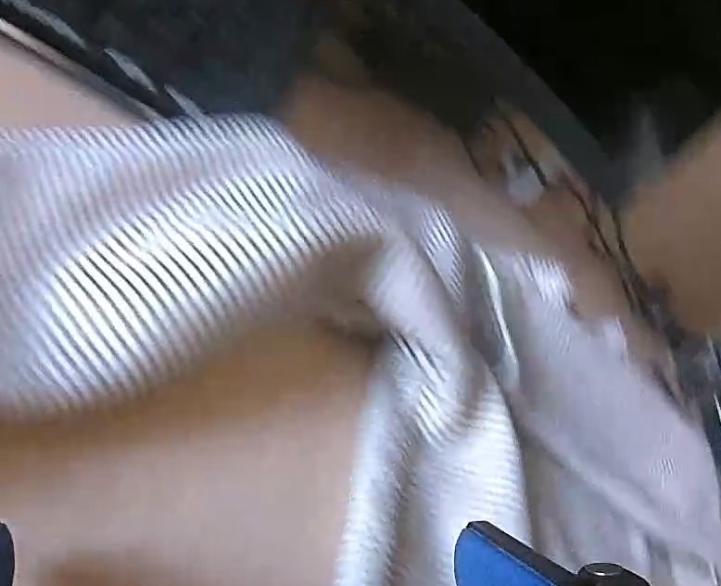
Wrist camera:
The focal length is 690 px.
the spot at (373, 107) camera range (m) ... 0.460
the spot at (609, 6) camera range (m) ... 0.307
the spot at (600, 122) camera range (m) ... 0.340
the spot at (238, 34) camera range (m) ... 0.309
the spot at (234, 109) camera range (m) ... 0.291
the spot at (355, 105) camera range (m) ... 0.445
